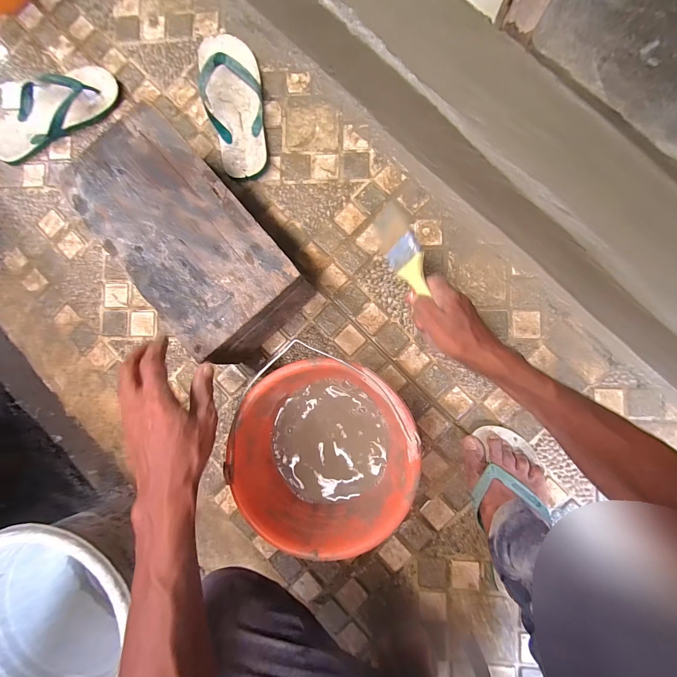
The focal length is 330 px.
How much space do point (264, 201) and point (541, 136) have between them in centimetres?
43.2

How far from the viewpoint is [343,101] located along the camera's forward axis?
58.0 cm

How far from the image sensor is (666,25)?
0.33m

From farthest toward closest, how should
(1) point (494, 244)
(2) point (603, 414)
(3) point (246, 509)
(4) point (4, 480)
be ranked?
(4) point (4, 480) > (1) point (494, 244) > (3) point (246, 509) > (2) point (603, 414)

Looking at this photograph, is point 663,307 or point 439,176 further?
point 439,176

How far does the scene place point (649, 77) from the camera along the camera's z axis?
0.36 m

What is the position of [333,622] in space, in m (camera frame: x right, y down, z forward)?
(-0.009, 0.470, 0.544)

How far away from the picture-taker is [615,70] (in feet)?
1.25

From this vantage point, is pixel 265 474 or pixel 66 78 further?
pixel 66 78

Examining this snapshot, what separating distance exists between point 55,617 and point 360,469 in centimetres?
56.0

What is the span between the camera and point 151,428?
0.32 m

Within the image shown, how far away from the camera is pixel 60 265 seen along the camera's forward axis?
605 millimetres

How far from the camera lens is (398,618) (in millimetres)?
532

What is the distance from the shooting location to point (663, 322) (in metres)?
0.43

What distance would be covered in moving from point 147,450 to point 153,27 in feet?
2.52

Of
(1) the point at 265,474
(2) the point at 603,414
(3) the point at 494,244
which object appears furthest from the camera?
(3) the point at 494,244

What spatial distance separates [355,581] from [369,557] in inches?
1.73

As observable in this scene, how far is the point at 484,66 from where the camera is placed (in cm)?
44.9

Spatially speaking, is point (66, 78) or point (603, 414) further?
point (66, 78)

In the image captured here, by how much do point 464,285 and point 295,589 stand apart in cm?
58.5

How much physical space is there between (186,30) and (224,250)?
0.50m

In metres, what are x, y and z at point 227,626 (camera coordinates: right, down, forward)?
(-0.110, 0.285, 0.326)

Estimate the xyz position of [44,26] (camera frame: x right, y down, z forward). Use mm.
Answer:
(-557, -591, 623)
